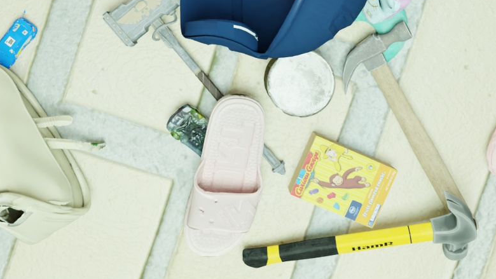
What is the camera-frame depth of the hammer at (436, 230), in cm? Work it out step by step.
Edge pixels: (244, 249), (473, 240)
Physical span across the view ≈ 31.5 cm
Span in the image = sqrt((473 - 244)^2 + (249 - 240)^2) = 229 px
Focal length ≈ 580 px
Depth = focal length * physical span / span in the image = 580 * 31.5 / 229 = 79.8 cm
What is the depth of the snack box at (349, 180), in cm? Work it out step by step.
Edge pixels: (299, 162), (385, 199)
Physical span across the view ≈ 13.2 cm
Span in the image = sqrt((385 - 299)^2 + (199 - 162)^2) = 94 px
Depth = focal length * physical span / span in the image = 580 * 13.2 / 94 = 81.4 cm
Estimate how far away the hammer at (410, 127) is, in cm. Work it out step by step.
Edge pixels: (393, 27), (452, 210)
Physical span across the view ≈ 27.5 cm
Span in the image = sqrt((452 - 393)^2 + (210 - 27)^2) = 192 px
Depth = focal length * physical span / span in the image = 580 * 27.5 / 192 = 83.1 cm
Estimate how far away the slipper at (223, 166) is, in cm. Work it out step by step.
Edge pixels: (247, 96), (208, 256)
Physical span across the view ≈ 21.9 cm
Span in the image = sqrt((247 - 208)^2 + (256 - 96)^2) = 165 px
Depth = focal length * physical span / span in the image = 580 * 21.9 / 165 = 77.0 cm
